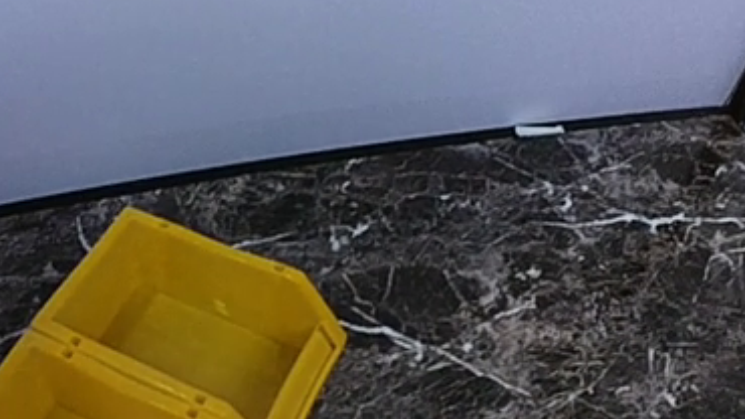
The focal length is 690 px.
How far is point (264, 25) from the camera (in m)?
0.55
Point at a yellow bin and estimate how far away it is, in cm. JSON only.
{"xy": [294, 379], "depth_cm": 45.0}
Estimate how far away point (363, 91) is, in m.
0.64
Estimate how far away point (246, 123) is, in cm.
63.4
